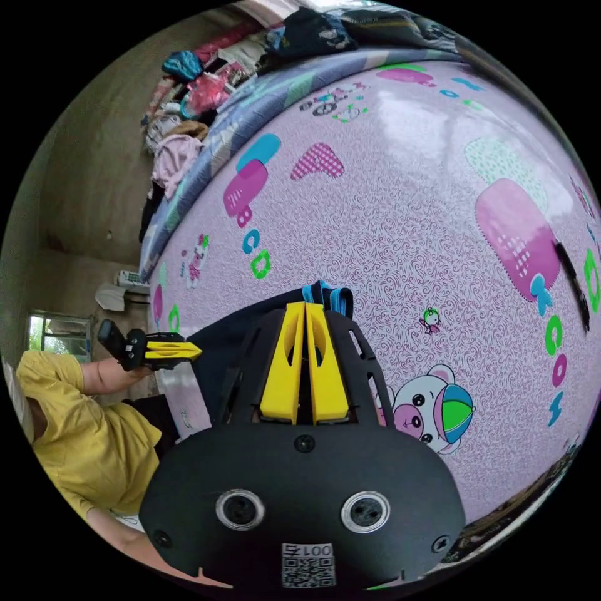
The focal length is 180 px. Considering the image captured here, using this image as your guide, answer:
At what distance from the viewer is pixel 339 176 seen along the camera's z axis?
29.4cm

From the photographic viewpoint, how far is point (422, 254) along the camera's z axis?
219mm

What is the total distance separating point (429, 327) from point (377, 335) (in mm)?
80

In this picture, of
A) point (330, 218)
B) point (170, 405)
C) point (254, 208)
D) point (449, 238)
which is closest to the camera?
point (449, 238)

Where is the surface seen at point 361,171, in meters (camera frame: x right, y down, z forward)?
(0.117, -0.263, 0.270)

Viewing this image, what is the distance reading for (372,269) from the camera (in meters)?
0.258

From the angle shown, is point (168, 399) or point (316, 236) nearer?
point (316, 236)

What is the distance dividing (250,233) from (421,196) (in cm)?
38.3

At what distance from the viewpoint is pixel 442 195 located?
0.196 m

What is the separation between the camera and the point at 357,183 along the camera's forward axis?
274mm

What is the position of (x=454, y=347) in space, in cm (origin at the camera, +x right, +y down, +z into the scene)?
(21.8, 5.7, 18.8)

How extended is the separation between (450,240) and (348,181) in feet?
0.699

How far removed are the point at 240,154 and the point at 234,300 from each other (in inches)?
23.07

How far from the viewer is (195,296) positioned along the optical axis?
0.535m

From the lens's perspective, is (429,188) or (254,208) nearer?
(429,188)

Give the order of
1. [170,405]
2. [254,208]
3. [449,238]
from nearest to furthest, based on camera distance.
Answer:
[449,238] < [254,208] < [170,405]

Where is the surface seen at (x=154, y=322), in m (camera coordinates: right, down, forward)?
(-0.821, 0.084, 0.789)

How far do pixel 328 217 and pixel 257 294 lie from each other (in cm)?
21.6

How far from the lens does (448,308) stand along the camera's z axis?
0.648 ft

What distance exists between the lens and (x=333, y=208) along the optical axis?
0.297 metres

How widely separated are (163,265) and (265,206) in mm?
782

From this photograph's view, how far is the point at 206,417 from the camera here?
0.469 m

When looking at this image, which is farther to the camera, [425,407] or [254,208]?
[254,208]
